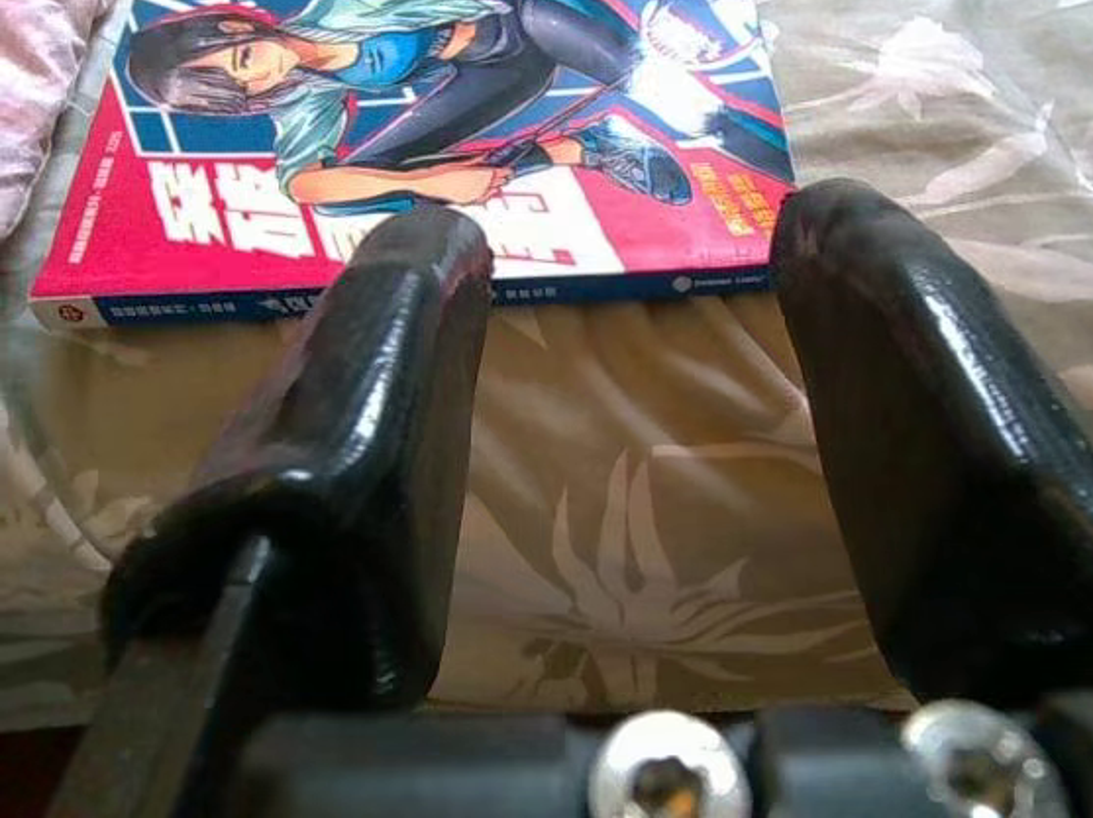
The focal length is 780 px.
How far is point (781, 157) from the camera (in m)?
0.228
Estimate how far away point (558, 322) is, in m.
0.215
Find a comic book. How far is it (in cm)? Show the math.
Pixel: (564, 87)
Opposite edges: (89, 136), (775, 96)
Size in the image = √((775 - 89)² + (136 - 96)²) = 687 px
Physical size ≈ 20.7 cm
Depth = focal length × physical size / size in the image = 780 × 20.7 / 687 = 23.5 cm
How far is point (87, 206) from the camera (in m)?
0.219
